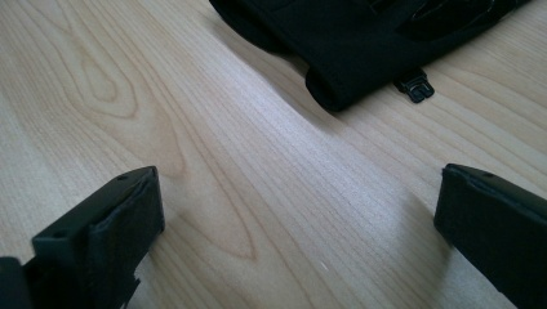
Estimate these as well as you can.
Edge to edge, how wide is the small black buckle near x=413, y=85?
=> 1.2cm.
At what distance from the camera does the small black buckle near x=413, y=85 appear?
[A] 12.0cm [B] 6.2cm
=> [A]
